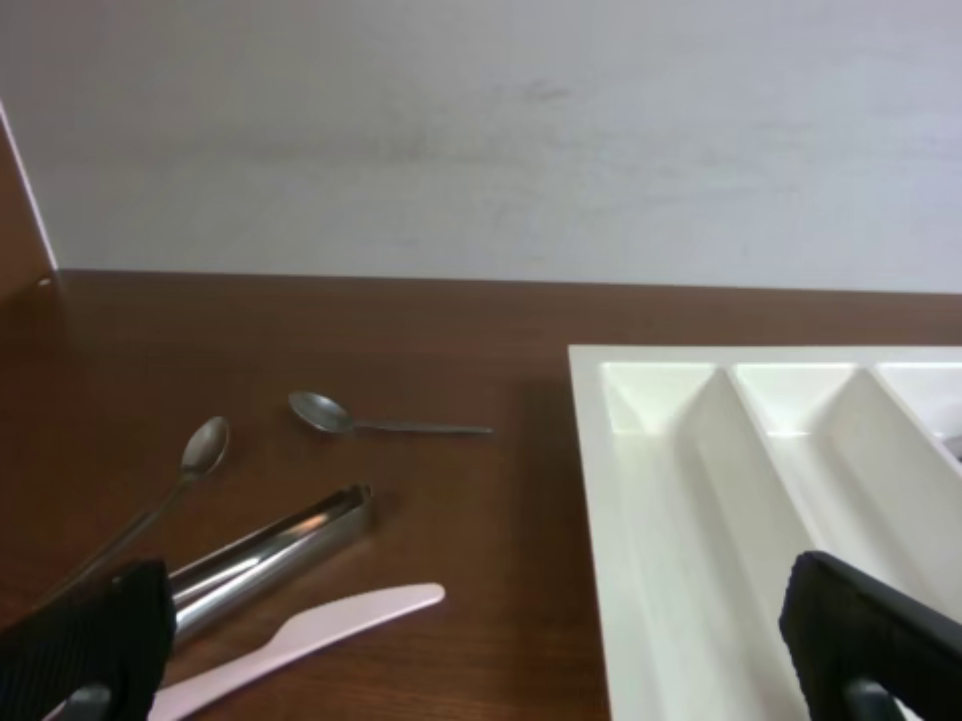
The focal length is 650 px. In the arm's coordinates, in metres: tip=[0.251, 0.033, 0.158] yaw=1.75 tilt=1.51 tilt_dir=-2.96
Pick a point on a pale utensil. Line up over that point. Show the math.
Pale utensil: pixel (353, 613)
Spot straight below the gripper: below the image
Offset right in the image ~ -0.061 m
Offset up in the image ~ 0.134 m
Image right, in the arm's axes = (cos(yaw), sin(yaw)) = (cos(1.75), sin(1.75)) = (-0.178, 0.984)
Image up, in the arm's axes = (-sin(yaw), cos(yaw)) = (-0.984, -0.178)
Move = offset right * image right + offset up * image up = -0.061 * (-0.178, 0.984) + 0.134 * (-0.984, -0.178) = (-0.121, -0.084) m
Goal = tip + move = (0.251, 0.033) + (-0.121, -0.084) = (0.130, -0.051) m
Length of the move = sqrt((-0.121)**2 + (-0.084)**2) = 0.147 m
Lined up before the move (within 0.02 m)? 0.147 >= 0.02, so no
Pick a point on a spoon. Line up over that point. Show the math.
Spoon: pixel (313, 407)
Spot straight below the gripper: below the image
Offset right in the image ~ -0.112 m
Offset up in the image ~ 0.287 m
Image right, in the arm's axes = (cos(yaw), sin(yaw)) = (cos(1.75), sin(1.75)) = (-0.178, 0.984)
Image up, in the arm's axes = (-sin(yaw), cos(yaw)) = (-0.984, -0.178)
Move = offset right * image right + offset up * image up = -0.112 * (-0.178, 0.984) + 0.287 * (-0.984, -0.178) = (-0.262, -0.161) m
Goal = tip + move = (0.251, 0.033) + (-0.262, -0.161) = (-0.011, -0.128) m
Length of the move = sqrt((-0.262)**2 + (-0.161)**2) = 0.308 m
Lined up before the move (within 0.02 m)? 0.308 >= 0.02, so no
